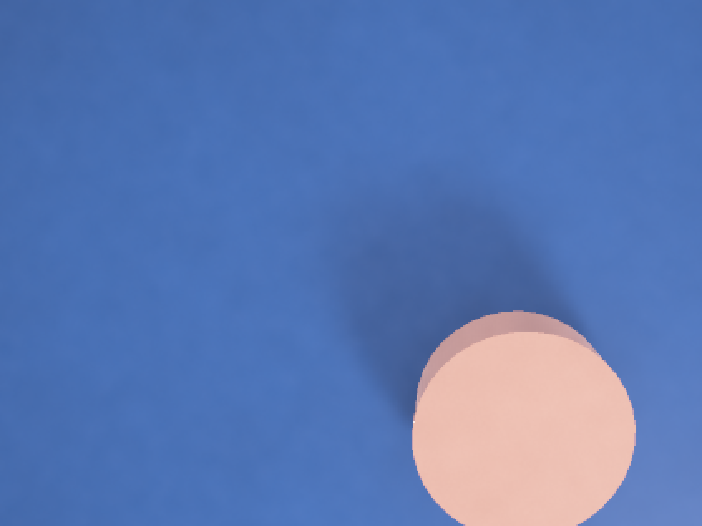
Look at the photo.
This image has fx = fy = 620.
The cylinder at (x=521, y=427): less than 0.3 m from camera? yep
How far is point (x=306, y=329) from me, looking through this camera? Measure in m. 0.165 m
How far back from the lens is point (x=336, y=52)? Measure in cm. 15.4 cm
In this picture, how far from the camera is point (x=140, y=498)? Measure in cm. 18.0 cm
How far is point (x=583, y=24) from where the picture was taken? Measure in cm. 14.4 cm
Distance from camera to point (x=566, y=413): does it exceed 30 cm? nope
